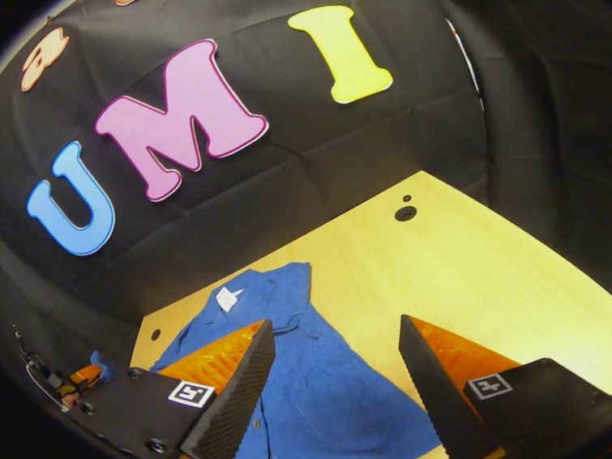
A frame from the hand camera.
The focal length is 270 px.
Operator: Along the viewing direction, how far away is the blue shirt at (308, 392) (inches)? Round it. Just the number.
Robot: 12
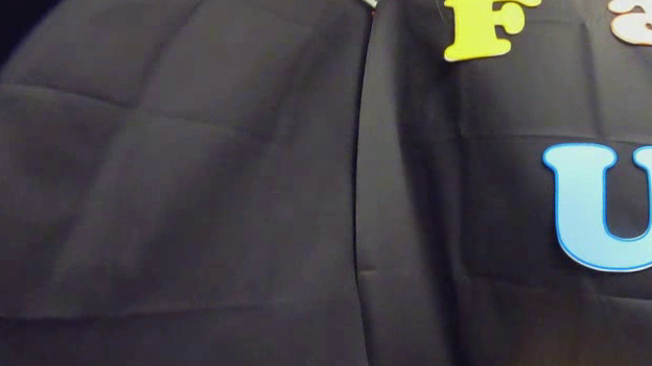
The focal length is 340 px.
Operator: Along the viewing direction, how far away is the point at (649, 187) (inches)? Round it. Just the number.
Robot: 17
